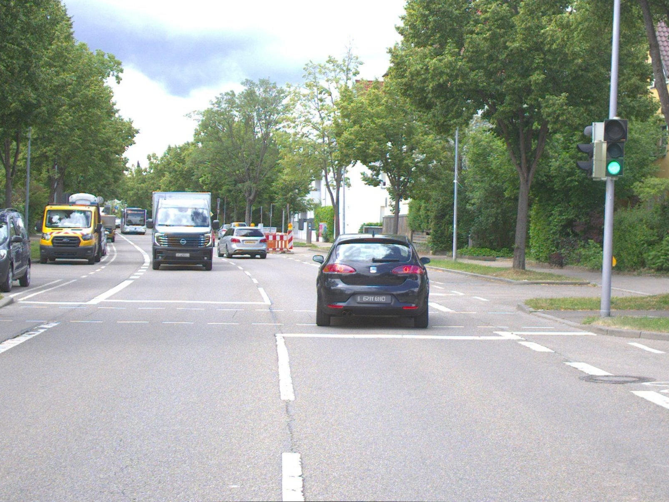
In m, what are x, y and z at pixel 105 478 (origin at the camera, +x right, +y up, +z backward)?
(-1.41, -1.39, -8.80)

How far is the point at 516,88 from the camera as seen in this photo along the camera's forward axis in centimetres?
4221

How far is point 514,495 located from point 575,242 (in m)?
43.2

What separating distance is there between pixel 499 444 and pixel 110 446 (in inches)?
110

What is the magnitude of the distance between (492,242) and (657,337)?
47.1 meters

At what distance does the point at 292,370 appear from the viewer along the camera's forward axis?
50.7 feet

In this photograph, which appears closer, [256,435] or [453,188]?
[256,435]

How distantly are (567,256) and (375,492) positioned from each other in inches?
1712

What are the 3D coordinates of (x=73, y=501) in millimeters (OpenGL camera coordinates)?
(-1460, -1390, -8006)

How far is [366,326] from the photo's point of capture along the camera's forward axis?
22.5 m

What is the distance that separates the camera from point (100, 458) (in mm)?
9435

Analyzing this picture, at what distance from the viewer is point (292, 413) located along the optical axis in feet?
39.2

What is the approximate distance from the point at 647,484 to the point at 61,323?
14398mm

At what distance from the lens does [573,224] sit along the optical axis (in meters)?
50.8

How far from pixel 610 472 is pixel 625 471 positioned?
20 cm

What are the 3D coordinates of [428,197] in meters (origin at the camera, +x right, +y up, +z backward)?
(4.59, 2.61, -70.16)

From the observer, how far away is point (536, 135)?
44.3m

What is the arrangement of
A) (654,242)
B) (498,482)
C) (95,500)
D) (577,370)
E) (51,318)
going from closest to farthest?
1. (95,500)
2. (498,482)
3. (577,370)
4. (51,318)
5. (654,242)

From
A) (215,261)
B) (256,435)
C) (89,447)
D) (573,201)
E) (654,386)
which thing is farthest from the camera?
(573,201)

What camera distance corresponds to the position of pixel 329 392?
44.0 ft

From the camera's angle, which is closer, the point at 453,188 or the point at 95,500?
the point at 95,500

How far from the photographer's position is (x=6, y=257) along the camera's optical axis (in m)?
30.5

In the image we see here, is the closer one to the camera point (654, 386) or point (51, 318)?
point (654, 386)
